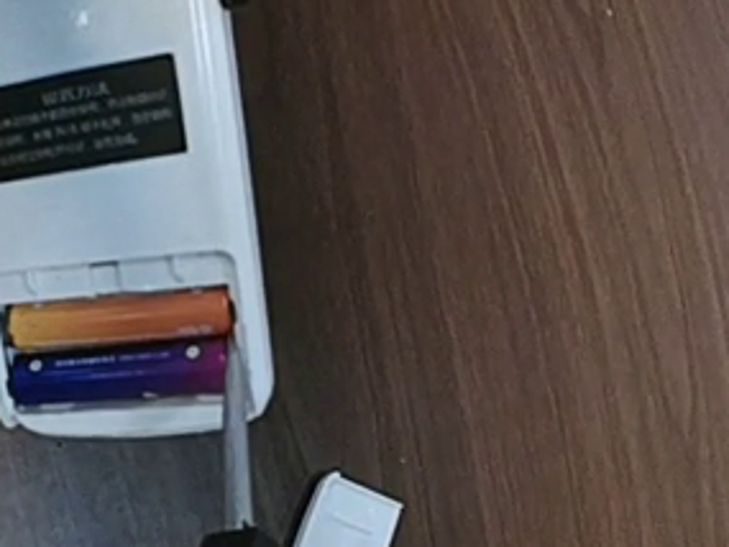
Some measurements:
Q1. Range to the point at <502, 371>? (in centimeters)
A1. 32.6 cm

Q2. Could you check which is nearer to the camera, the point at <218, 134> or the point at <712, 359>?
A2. The point at <218, 134>

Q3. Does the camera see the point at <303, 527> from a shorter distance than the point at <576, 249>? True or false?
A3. True

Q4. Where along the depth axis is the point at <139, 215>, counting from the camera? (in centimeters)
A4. 14.3 cm

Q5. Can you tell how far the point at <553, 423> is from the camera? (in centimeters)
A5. 33.6 cm

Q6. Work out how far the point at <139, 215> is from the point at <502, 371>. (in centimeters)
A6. 21.0 cm

